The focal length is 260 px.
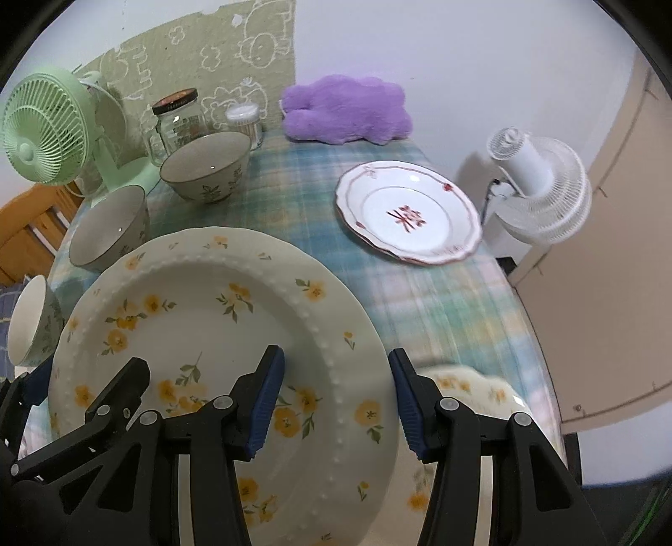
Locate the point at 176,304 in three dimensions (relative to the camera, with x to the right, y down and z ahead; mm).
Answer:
(-93, 10, 132)

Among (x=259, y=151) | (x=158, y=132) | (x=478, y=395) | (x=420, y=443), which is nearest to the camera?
(x=420, y=443)

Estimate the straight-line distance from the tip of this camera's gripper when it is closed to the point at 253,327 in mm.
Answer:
46

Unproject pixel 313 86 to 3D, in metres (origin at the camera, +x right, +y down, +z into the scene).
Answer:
(-0.034, -0.337, 0.337)

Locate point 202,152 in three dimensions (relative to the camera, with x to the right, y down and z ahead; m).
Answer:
(-0.184, -0.189, 0.294)

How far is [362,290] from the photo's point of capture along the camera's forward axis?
9.86 inches

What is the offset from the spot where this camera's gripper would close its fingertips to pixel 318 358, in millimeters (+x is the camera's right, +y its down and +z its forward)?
(-8, -6, -21)

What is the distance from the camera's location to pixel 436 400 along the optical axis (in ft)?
0.251

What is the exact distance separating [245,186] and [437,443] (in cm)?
36.2

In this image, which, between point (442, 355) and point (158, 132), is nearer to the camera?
point (442, 355)

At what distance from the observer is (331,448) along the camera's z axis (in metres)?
0.088

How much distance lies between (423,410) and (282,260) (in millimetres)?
94

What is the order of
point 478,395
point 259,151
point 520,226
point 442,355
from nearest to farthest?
point 478,395 → point 442,355 → point 259,151 → point 520,226

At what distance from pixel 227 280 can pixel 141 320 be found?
0.213 ft

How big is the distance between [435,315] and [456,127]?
0.503 metres

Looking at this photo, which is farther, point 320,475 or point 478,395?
point 478,395

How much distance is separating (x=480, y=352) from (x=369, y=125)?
373 millimetres

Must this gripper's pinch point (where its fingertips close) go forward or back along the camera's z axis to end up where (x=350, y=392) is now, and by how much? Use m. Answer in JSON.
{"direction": "back", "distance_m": 0.032}

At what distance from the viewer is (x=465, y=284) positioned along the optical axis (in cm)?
25.8

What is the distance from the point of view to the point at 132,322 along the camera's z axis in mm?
122

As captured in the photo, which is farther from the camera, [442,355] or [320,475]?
[442,355]

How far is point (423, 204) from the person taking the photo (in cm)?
31.0

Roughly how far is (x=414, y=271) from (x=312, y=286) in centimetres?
17.2

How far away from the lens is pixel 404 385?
0.287 feet

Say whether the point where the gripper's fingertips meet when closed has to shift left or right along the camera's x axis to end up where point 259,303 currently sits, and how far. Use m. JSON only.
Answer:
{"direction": "left", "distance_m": 0.039}

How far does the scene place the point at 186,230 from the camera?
137 millimetres

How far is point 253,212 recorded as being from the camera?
0.989ft
